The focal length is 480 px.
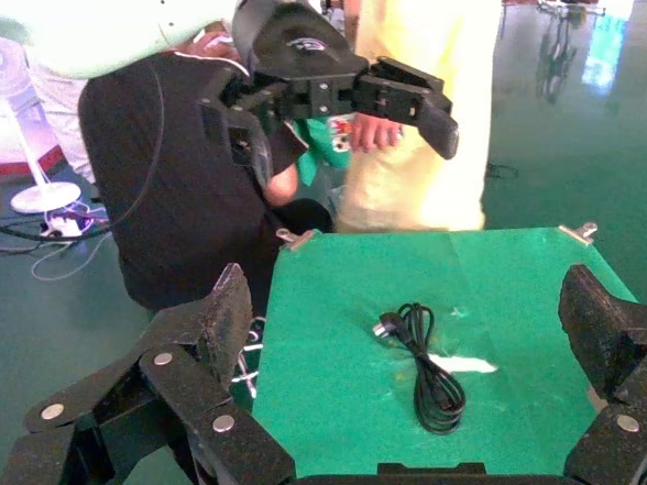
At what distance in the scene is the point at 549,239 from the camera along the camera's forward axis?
0.89m

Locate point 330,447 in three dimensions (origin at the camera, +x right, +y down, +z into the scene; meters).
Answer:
(0.010, 0.243, 0.567)

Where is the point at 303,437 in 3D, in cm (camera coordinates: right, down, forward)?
(-2.3, 23.6, 58.3)

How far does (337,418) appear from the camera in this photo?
23.64 inches

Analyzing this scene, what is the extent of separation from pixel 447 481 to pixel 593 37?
5869 millimetres

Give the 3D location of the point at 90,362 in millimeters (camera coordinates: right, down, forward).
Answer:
(-845, 440, 1839)

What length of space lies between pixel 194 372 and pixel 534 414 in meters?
0.59

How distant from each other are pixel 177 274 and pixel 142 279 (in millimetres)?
97

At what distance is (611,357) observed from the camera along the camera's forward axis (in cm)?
10.8

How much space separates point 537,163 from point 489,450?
2.62 m

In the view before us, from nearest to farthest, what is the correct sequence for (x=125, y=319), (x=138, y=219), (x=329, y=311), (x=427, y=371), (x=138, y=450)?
(x=138, y=450) < (x=427, y=371) < (x=329, y=311) < (x=138, y=219) < (x=125, y=319)

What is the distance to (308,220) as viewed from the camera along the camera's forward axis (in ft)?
3.49

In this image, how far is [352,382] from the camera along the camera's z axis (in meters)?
0.65

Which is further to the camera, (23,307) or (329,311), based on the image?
(23,307)

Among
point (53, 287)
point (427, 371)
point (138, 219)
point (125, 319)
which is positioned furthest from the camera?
point (53, 287)

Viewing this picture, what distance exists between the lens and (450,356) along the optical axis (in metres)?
0.67

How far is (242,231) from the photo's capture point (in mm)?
1067

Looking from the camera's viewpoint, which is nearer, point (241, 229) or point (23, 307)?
point (241, 229)

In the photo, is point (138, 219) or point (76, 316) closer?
point (138, 219)

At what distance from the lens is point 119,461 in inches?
3.86

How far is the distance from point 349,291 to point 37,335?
1.68m

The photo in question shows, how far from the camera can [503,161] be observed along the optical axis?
9.422 ft

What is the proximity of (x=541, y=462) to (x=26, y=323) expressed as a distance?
2.10 meters
